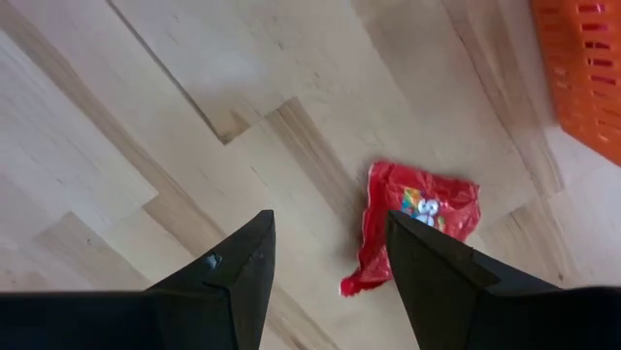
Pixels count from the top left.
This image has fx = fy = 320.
**What distance is the red candy packet located at (452, 202) from the camera at (cm)?**
17.0 cm

**Which way is the red candy packet located at (452, 202) from the fingertips, left or right, and how far (cm)?**
6.7 cm right

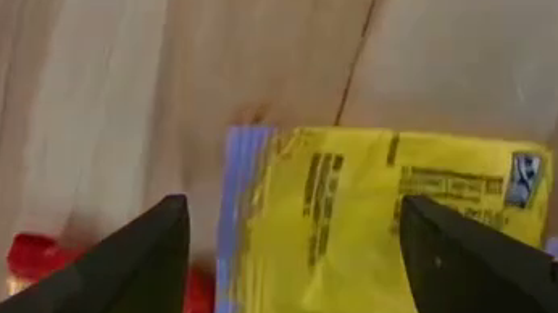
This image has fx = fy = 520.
**What distance is the red sweet located at (37, 257) from the camera at (cm)?**
12.1 cm

**Which way is the red sweet located at (37, 257) from the fingertips, left or right, and how far (cm)?**
5.9 cm left

